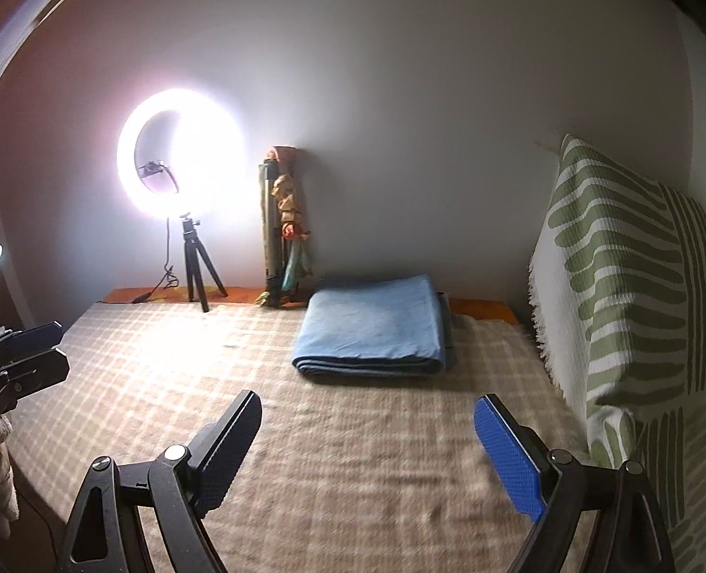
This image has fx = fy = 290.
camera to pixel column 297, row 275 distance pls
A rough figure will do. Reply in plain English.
Pixel column 297, row 275 sits about 59 cm away.
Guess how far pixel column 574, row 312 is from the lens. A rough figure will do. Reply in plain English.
Approximately 40 cm.
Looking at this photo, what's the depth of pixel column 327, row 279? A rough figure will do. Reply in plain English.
Looks like 64 cm.
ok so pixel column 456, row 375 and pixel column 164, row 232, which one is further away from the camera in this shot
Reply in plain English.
Pixel column 164, row 232 is deeper.
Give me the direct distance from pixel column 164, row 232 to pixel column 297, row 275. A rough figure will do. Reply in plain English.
My estimate is 35 cm.
